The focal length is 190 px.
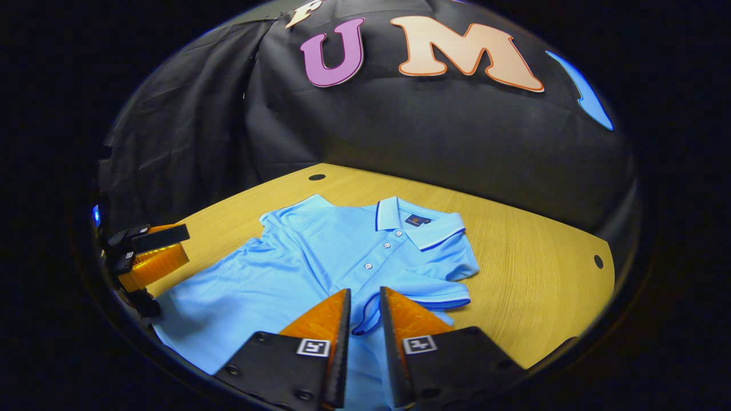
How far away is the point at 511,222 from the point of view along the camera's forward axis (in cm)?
30.2

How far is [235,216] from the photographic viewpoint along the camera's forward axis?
1.196ft

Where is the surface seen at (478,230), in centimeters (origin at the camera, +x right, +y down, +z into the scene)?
(20.8, 4.2, 29.3)

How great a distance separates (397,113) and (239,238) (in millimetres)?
493

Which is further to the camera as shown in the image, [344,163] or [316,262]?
[344,163]

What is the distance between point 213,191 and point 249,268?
704 millimetres

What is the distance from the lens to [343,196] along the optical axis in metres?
0.442

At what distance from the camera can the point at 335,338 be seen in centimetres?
7.0

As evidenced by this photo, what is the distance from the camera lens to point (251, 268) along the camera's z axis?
0.222 m

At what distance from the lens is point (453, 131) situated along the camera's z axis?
362 millimetres

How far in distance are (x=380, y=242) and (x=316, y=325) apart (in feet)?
0.657

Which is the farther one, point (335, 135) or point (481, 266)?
point (335, 135)

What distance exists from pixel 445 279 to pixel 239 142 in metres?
0.970

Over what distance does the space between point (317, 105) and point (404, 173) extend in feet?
1.259

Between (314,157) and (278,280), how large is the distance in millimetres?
572

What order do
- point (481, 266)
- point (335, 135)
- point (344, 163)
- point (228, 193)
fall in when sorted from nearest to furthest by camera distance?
point (481, 266) → point (335, 135) → point (344, 163) → point (228, 193)

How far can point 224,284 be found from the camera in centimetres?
18.4

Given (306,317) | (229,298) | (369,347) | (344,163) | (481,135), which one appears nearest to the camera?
(306,317)

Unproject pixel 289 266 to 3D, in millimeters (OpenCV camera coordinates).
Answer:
(-110, 91, 237)

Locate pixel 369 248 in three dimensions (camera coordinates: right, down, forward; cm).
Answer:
(0.5, 6.4, 26.6)

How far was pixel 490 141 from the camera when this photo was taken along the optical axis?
0.324 meters

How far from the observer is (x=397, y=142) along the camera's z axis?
467 mm
